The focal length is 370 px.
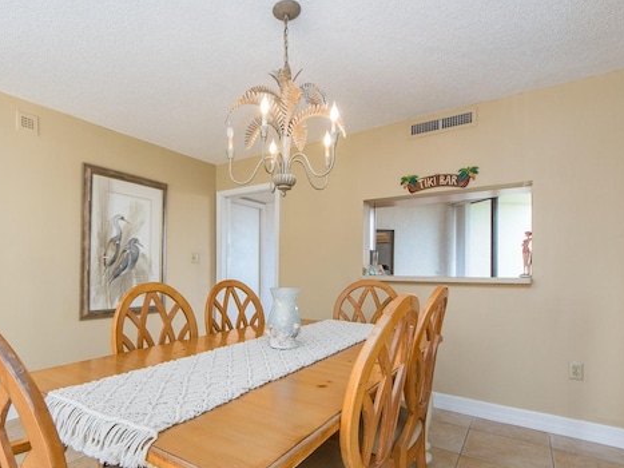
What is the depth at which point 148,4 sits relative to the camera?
1.69 m

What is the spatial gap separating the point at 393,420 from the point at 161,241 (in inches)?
119

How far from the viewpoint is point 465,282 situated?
277 centimetres

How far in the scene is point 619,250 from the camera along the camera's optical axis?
2348 mm

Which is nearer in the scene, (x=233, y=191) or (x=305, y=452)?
(x=305, y=452)

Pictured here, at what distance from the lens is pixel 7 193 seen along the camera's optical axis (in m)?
2.42

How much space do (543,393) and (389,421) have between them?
6.66 feet

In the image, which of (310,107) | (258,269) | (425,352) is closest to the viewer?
(425,352)

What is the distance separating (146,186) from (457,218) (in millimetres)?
2767

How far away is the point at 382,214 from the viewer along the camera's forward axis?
3347 millimetres

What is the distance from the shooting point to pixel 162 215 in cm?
351

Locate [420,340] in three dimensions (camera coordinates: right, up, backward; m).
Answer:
(0.36, -0.36, -1.25)

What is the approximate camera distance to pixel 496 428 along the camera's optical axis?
248 cm

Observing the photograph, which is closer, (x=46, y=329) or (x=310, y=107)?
(x=310, y=107)

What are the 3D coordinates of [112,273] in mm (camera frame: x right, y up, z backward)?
(-1728, -345, -3036)

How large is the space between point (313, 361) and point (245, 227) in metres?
3.44

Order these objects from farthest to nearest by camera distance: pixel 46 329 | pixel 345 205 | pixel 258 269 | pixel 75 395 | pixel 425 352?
pixel 258 269 → pixel 345 205 → pixel 46 329 → pixel 425 352 → pixel 75 395

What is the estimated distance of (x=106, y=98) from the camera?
101 inches

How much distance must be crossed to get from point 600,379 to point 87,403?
9.20 feet

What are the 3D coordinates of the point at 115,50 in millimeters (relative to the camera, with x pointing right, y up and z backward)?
(-1096, 1013, -2019)

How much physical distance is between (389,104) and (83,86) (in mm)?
2125

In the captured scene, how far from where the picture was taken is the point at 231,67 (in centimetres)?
223

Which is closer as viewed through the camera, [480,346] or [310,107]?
[310,107]
